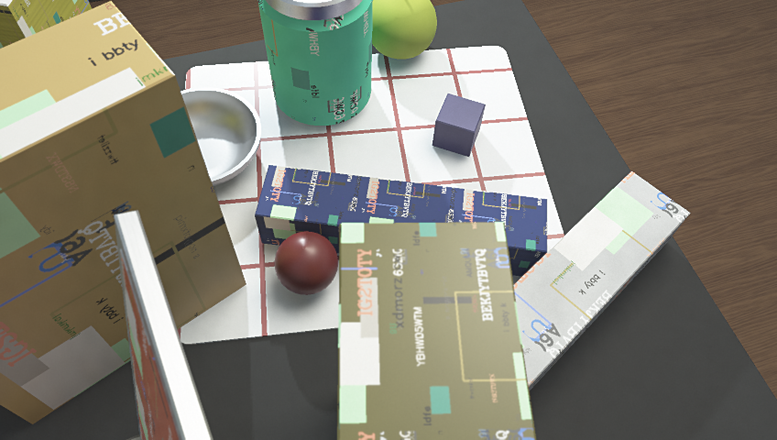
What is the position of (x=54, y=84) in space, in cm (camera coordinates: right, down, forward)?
(-14.1, -5.7, 27.5)

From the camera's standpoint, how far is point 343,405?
0.698ft

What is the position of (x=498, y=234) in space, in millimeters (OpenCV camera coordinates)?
(42, 5, 249)

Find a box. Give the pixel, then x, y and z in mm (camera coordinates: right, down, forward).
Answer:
(591,269), at (132, 33, 424)

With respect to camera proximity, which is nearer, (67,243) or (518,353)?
(518,353)

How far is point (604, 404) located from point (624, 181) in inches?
6.10

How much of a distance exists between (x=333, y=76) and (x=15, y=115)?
25.1 cm

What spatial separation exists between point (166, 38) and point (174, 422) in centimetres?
163.1

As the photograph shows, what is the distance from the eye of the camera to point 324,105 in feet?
1.654

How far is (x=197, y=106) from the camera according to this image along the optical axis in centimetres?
52.1

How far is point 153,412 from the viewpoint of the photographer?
252 mm

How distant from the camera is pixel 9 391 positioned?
1.182 ft

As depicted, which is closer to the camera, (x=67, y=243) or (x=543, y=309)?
(x=67, y=243)

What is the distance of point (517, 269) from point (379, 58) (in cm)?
23.5

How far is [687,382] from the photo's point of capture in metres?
0.429

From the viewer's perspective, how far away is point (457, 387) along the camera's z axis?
0.217m

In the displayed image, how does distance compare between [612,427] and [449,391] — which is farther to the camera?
[612,427]

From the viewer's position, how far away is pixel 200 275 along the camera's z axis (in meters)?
0.406
